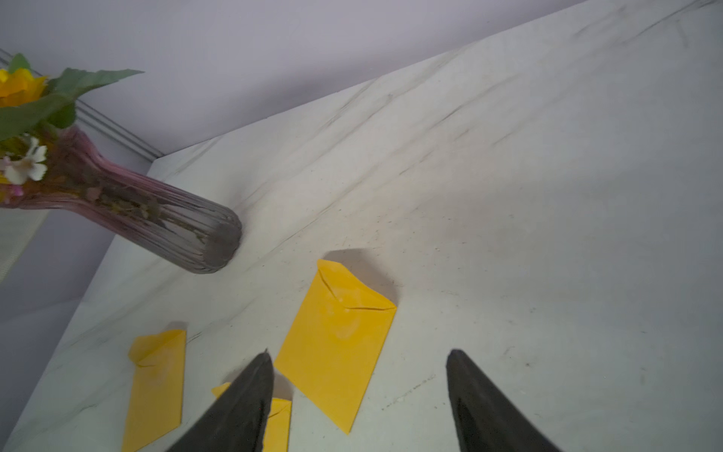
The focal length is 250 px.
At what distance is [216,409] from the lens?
0.069 m

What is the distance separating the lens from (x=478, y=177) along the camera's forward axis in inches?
10.49

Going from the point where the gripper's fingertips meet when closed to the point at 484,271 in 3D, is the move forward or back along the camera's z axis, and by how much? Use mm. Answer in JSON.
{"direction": "forward", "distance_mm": 133}

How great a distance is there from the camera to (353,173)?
35.1cm

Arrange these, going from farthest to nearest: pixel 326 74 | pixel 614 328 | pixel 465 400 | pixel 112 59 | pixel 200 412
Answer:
pixel 112 59
pixel 326 74
pixel 200 412
pixel 614 328
pixel 465 400

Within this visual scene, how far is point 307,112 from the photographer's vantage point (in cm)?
46.5

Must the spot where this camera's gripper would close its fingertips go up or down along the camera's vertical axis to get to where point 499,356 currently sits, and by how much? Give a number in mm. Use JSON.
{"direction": "down", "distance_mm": 49}

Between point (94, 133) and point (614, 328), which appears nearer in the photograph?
point (614, 328)

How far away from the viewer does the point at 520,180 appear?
24.6 cm

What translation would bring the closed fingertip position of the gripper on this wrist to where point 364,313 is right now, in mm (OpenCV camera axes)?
(7, 38, 164)

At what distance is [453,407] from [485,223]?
188 millimetres

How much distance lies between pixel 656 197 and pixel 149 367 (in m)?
0.607

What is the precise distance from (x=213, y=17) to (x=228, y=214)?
29.0 centimetres

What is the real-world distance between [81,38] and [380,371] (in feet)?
2.375

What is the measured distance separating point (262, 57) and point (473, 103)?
1.180 ft

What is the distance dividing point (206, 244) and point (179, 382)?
0.171 m

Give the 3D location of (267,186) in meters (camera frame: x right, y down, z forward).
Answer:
(-0.150, -0.054, 0.427)

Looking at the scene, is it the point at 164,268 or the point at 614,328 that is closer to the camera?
the point at 614,328

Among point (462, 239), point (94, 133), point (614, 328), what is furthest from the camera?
point (94, 133)

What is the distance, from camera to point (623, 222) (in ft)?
0.649

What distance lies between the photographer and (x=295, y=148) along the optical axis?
1.435 feet

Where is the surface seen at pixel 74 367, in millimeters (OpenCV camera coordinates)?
(-522, 253, 468)

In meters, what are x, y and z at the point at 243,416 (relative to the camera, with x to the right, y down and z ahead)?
(-0.033, 0.053, 0.074)

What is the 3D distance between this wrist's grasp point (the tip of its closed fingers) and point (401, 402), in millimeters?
156

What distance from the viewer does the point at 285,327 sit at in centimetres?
29.8

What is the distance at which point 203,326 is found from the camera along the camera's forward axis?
14.11 inches

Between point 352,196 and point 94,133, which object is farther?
point 94,133
